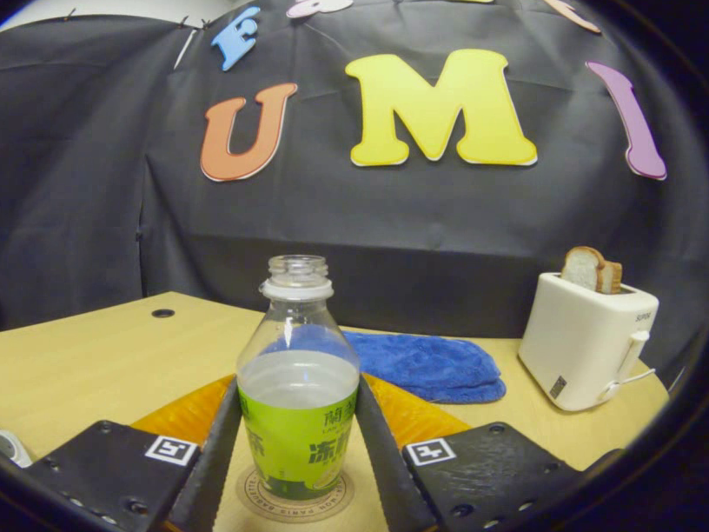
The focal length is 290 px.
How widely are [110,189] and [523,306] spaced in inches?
47.31

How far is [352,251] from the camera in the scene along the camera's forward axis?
593mm

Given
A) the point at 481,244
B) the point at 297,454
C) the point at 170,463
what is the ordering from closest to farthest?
the point at 170,463 → the point at 297,454 → the point at 481,244

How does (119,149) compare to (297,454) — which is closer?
(297,454)

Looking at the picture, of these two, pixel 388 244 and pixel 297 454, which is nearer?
pixel 297 454

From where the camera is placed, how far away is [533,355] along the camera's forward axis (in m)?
0.35

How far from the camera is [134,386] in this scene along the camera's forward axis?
238 millimetres

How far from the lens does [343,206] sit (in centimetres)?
59.4

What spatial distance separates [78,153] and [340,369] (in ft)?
4.06

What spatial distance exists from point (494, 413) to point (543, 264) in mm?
349

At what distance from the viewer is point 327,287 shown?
4.98 inches

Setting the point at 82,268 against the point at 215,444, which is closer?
the point at 215,444

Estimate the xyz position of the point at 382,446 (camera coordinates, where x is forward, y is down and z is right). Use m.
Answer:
(0.082, 0.071, 0.014)

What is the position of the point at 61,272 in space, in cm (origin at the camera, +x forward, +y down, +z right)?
(60.9, 1.5, -102.0)

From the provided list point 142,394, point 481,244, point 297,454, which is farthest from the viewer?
point 481,244

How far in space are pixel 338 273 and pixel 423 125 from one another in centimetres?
40.1

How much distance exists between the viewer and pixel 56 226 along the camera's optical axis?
599 mm

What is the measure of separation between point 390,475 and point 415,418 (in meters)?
0.03

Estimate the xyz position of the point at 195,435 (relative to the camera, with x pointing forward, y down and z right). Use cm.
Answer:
(7.1, 6.7, -5.1)

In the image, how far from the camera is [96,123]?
61.4 centimetres

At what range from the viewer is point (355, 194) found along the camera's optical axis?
58.4cm

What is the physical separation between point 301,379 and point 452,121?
596 millimetres

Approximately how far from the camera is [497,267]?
0.51 m
